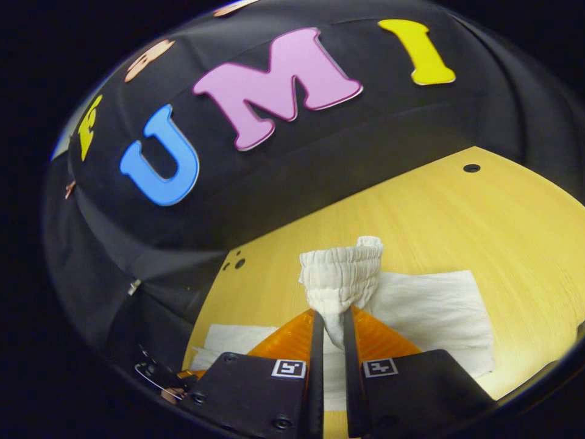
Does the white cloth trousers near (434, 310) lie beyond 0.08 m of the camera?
Yes.

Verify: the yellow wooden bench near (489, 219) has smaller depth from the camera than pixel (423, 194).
Yes.

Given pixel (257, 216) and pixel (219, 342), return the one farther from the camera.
Pixel (257, 216).

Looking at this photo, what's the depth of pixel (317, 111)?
0.424 m.

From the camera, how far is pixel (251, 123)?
0.442 m.

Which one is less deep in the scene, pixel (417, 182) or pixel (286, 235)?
Pixel (417, 182).

